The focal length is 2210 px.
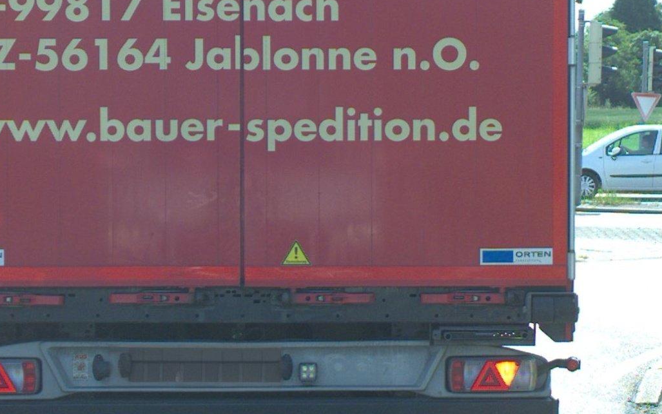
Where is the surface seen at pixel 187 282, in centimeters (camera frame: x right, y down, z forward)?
(-54, 28, 836)

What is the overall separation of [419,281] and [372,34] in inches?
37.3

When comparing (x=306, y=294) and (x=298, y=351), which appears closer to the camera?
(x=306, y=294)

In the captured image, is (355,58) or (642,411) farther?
(642,411)

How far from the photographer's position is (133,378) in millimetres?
10620

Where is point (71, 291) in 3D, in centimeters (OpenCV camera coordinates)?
(-98, 32, 839)

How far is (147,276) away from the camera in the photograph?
331 inches

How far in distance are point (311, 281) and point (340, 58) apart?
863mm

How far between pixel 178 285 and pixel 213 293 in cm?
22

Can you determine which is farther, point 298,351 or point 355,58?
point 298,351

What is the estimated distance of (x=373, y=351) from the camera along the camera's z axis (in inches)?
416

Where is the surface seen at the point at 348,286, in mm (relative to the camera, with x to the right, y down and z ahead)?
(66, 301, 8382)

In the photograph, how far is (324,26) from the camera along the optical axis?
8.39 m

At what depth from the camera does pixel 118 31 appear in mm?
8430

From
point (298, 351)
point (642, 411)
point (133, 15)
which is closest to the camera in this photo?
point (133, 15)

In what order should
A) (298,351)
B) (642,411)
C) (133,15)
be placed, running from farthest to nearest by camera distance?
(642,411)
(298,351)
(133,15)

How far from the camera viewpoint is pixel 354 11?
8430 millimetres

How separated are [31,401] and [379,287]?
1.42m

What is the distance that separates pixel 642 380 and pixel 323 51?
596 cm

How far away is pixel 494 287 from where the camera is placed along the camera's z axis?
8388 millimetres

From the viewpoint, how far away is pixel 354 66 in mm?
8537

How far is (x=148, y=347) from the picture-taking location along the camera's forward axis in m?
10.6

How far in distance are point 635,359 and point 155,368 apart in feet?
23.5
